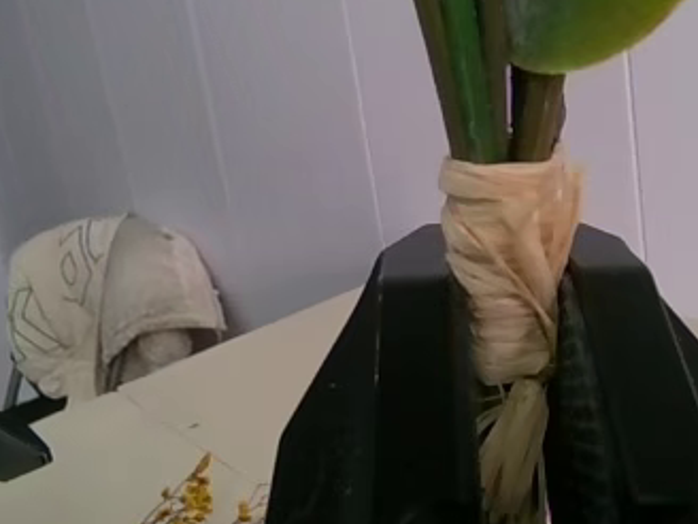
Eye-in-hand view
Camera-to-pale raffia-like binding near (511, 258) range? about 7.3 cm
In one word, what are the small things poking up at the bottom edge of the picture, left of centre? Flowers
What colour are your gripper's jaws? Black
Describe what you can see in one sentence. A black gripper holds a bundle of stems tied with pale raffia-like binding above a cream surface, with an off-white fabric item at the left and small yellow flowers below.
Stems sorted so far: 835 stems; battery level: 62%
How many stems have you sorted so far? 835 stems
